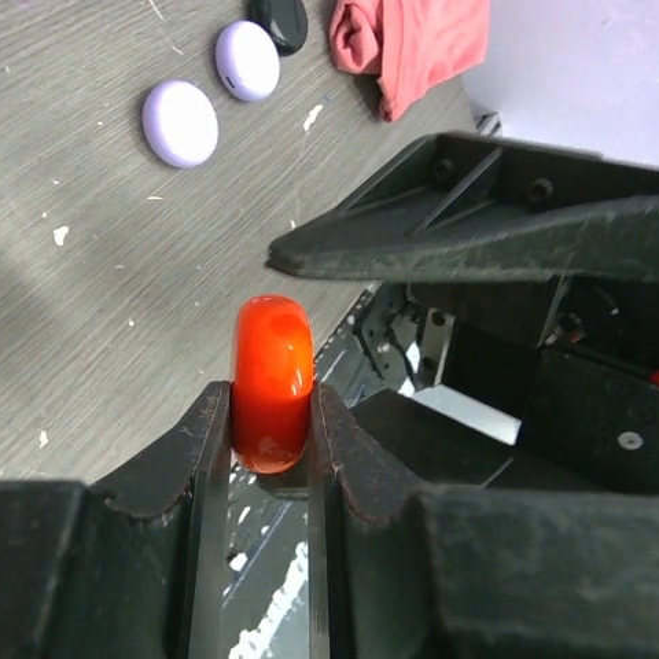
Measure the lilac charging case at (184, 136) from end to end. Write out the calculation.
Physical size ≈ 4.9 cm
Endpoints: (166, 81), (194, 166)
Size in pixels = √((194 - 166)² + (166 - 81)²) = 89 px
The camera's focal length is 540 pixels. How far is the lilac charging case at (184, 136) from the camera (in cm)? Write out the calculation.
Distance from the camera = focal length × physical size / size in pixels = 540 × 4.9 / 89 = 29.7 cm
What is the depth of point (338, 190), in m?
0.453
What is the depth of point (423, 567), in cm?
4.3
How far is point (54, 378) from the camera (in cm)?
28.2
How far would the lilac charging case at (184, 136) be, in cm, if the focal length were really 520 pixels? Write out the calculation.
Distance from the camera = focal length × physical size / size in pixels = 520 × 4.9 / 89 = 28.6 cm
